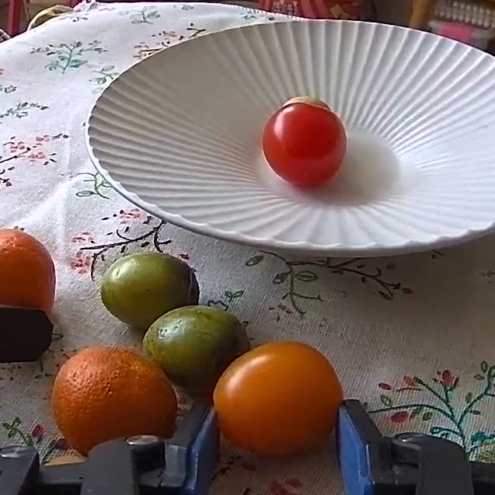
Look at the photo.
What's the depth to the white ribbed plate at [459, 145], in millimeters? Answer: roughly 250mm
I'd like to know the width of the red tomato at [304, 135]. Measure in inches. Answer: roughly 1.4in
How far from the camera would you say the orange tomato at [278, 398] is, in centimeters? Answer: roughly 15.1cm
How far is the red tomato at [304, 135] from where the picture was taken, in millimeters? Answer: roughly 234mm
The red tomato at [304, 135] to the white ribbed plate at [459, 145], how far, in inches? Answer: roughly 2.9in
